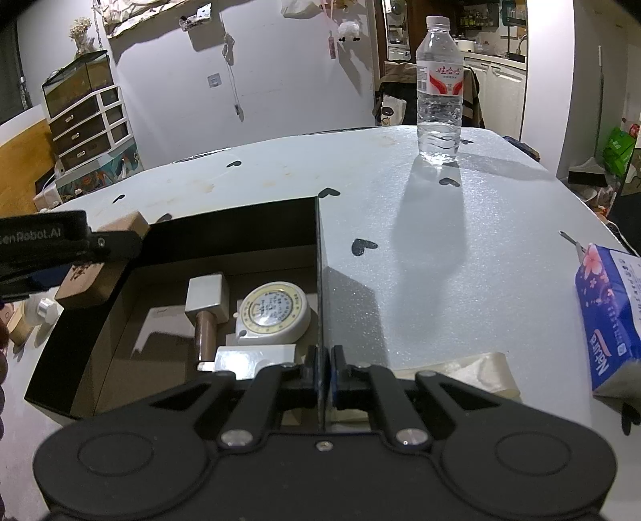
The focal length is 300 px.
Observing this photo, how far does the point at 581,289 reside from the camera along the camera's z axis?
19.0cm

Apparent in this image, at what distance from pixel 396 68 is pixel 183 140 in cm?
98.4

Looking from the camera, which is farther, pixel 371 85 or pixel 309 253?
pixel 371 85

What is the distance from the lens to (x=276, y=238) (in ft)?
0.789

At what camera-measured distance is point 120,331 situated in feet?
0.732

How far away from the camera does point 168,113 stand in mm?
1069

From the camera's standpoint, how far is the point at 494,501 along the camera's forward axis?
0.110 feet

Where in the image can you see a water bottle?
[438,92]

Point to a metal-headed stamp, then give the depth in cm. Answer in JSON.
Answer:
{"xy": [206, 304], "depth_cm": 21.3}

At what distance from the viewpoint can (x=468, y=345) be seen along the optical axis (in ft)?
0.619

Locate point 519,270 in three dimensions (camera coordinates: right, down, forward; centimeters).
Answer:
(17.6, -0.7, 23.2)

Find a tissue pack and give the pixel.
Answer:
(609, 316)

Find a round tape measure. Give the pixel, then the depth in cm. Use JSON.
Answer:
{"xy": [272, 313], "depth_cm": 20.5}

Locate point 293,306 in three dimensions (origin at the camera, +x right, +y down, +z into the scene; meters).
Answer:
(-0.024, 0.020, 0.207)

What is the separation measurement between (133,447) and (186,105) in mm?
1420

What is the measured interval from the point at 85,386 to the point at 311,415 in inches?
7.14

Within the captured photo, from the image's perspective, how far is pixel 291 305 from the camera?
0.208 metres

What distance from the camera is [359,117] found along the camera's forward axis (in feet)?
3.828

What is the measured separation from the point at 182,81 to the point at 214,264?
4.034 ft

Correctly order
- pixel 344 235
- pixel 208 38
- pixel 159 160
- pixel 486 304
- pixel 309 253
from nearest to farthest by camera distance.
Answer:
pixel 486 304, pixel 309 253, pixel 344 235, pixel 208 38, pixel 159 160

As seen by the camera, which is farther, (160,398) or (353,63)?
(353,63)
